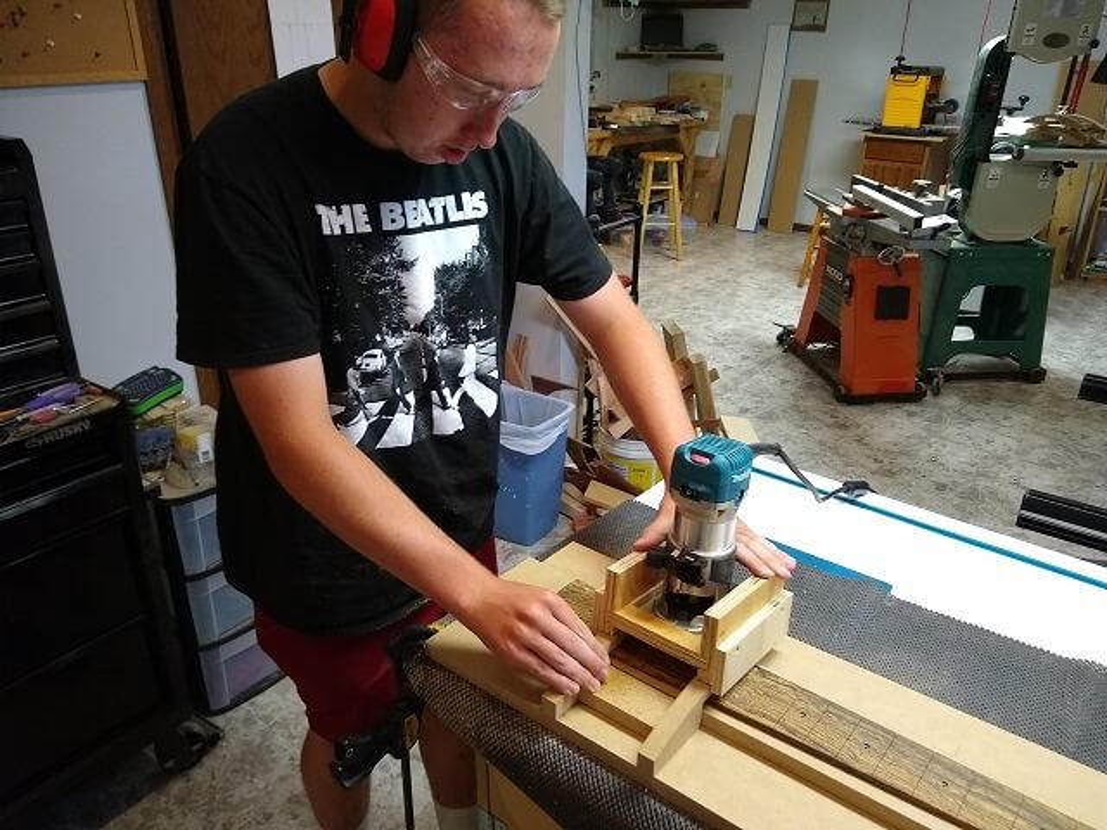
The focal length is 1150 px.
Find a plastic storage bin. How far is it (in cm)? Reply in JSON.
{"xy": [530, 464], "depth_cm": 366.1}
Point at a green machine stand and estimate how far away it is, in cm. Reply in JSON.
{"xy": [985, 310], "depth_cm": 516.1}
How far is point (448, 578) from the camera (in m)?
2.145
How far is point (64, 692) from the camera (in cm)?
281.0
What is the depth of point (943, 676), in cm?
225.3
